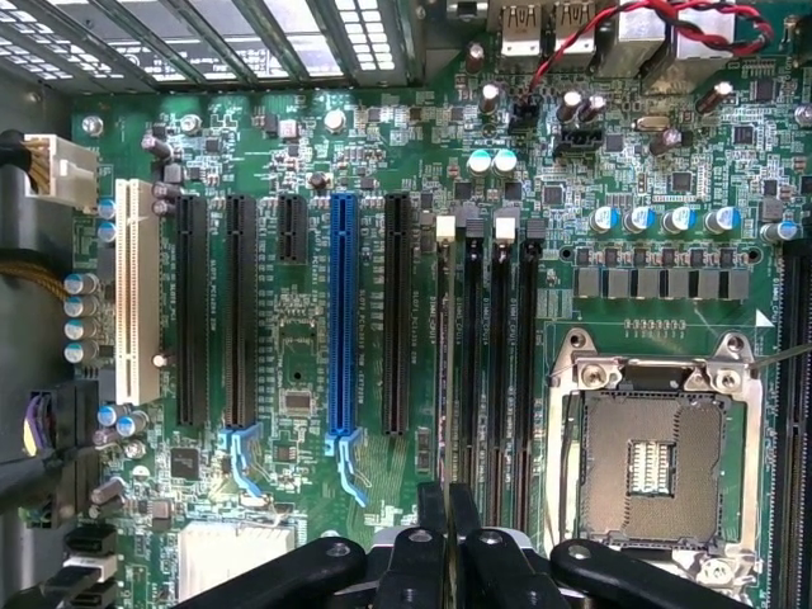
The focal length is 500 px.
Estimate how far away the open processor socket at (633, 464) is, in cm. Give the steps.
Actual size ≈ 7.7 cm
Opposite edges: (548, 462), (759, 467)
Size in the image = √((759 − 548)² + (467 − 462)²) = 211 px
Distance = focal length × actual size / size in the image = 500 × 7.7 / 211 = 18.2 cm
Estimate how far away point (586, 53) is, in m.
0.170
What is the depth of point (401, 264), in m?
0.187
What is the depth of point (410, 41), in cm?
16.0
